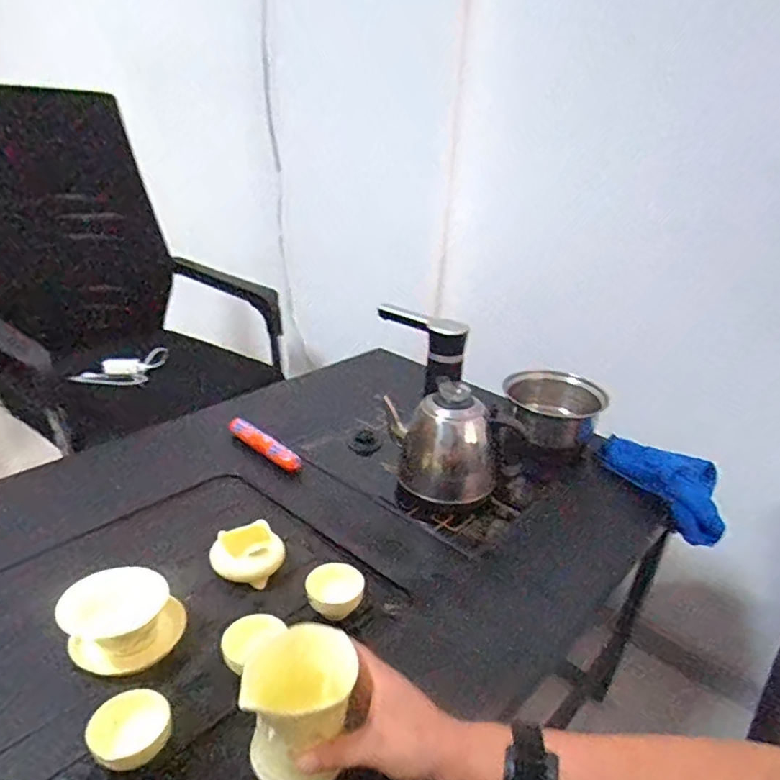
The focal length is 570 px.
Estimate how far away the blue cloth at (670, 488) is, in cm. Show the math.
Endpoints: (608, 437), (721, 539)
Actual size ≈ 22.8 cm
Apparent size = sqrt((721 - 608)^2 + (539 - 437)^2) = 152 px
Depth = focal length * actual size / apparent size = 570 * 22.8 / 152 = 85.5 cm
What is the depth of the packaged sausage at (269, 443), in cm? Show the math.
Endpoints: (229, 422), (301, 470)
Actual size ≈ 13.4 cm
Apparent size = sqrt((301 - 229)^2 + (470 - 422)^2) = 87 px
Depth = focal length * actual size / apparent size = 570 * 13.4 / 87 = 87.8 cm
